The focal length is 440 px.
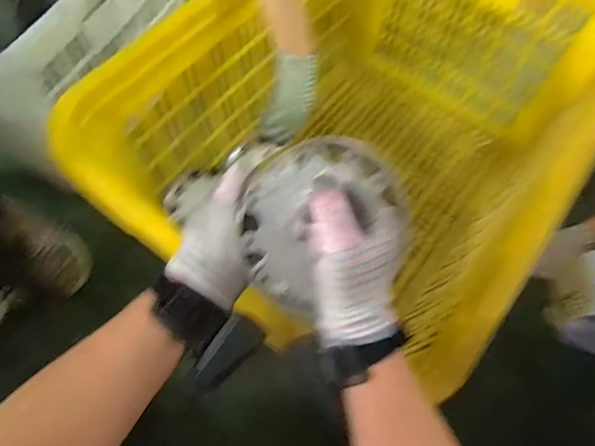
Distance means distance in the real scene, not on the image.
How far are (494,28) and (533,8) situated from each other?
0.080 meters

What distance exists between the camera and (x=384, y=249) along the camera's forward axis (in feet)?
1.032

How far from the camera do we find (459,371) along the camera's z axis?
17.63 inches

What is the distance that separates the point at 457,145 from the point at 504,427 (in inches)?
24.32

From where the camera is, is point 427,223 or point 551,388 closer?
point 551,388

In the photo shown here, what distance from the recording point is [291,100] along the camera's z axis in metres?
0.759

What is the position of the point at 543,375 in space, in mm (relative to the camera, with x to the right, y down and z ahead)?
(375, 232, 675)

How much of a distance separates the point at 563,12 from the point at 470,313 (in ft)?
2.163

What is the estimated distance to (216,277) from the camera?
0.381 metres

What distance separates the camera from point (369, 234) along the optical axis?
32.0cm

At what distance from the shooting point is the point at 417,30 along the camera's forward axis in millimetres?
1023

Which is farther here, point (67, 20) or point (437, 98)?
point (437, 98)

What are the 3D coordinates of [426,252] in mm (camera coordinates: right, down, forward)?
(273, 62, 935)

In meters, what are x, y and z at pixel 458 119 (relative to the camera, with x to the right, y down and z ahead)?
(0.394, -0.254, 1.085)

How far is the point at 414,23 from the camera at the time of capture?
101.4cm

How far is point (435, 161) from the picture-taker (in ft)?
3.406

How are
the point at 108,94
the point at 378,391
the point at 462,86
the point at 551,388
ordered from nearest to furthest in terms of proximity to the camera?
the point at 378,391, the point at 108,94, the point at 551,388, the point at 462,86

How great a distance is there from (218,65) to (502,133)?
68.2 cm

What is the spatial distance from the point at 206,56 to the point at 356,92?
508 millimetres

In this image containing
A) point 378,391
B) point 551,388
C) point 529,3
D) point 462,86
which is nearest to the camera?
point 378,391

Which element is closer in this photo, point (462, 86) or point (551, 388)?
point (551, 388)

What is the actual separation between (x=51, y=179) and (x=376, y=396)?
1.791 ft

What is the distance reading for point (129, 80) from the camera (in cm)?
62.5
